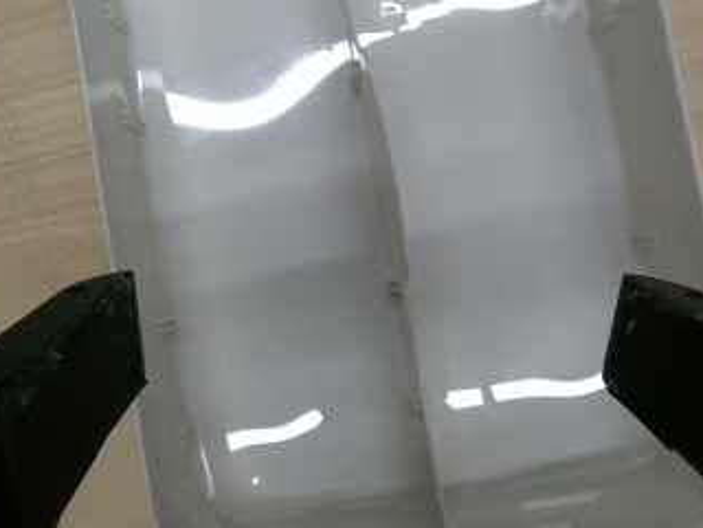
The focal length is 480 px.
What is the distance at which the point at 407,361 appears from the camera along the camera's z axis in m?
0.165

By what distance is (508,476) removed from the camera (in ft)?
0.534

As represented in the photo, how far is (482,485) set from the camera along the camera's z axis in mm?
163

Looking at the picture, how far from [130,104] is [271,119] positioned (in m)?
0.051

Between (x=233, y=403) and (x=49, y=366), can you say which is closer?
(x=49, y=366)

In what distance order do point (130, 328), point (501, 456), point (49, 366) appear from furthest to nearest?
1. point (501, 456)
2. point (130, 328)
3. point (49, 366)

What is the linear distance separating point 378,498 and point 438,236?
0.092m

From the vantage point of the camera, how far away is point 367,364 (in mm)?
165

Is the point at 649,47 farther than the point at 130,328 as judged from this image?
Yes

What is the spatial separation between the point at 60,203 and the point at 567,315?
0.606 feet

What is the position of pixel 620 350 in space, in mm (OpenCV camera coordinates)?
(49, 16, 89)

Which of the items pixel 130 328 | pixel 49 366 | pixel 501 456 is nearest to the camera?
pixel 49 366

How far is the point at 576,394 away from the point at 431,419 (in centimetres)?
4.9

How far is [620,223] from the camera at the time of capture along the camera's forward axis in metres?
0.163

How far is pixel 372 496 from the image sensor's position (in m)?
0.164

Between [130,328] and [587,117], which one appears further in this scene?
[587,117]

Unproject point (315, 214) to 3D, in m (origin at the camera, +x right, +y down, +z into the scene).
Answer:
(-0.013, -0.017, 0.167)

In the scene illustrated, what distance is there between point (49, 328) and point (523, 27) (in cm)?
16.9

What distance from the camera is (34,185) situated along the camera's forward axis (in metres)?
0.171

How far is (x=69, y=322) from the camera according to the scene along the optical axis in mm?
71

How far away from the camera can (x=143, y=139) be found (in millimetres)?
168

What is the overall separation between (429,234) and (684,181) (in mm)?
86

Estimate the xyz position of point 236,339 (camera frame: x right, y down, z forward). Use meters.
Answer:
(-0.041, 0.027, 0.167)
